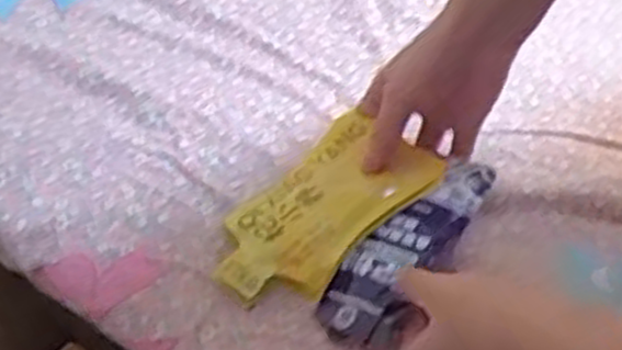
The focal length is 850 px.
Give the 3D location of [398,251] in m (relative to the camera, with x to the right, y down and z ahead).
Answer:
(0.054, 0.048, 0.529)

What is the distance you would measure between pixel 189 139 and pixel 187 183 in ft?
0.13

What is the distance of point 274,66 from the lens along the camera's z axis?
26.98 inches

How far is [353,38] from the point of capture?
2.373ft

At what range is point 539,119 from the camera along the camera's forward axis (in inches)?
26.05

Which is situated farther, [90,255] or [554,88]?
[554,88]

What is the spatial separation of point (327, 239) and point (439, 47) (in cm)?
13.6

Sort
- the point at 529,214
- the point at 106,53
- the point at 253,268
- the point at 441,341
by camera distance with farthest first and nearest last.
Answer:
the point at 106,53 → the point at 529,214 → the point at 253,268 → the point at 441,341

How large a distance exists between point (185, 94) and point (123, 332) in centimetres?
19.5

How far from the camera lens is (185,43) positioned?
0.70 meters

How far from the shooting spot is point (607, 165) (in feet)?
2.07

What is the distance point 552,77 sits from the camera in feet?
2.32

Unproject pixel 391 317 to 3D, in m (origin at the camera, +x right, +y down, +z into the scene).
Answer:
(0.048, 0.085, 0.508)

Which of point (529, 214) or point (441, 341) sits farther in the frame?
point (529, 214)

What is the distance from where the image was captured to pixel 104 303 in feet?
1.71

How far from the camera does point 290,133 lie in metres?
0.62

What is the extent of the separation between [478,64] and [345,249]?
13.9 centimetres

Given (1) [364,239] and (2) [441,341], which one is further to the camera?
(1) [364,239]

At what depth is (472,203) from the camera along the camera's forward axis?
552 mm

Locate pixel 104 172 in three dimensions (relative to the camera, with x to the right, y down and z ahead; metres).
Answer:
(-0.139, -0.001, 0.573)

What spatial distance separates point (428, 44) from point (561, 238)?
159 millimetres

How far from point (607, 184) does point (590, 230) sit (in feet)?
0.14

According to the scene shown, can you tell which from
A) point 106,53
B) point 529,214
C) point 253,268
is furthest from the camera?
point 106,53
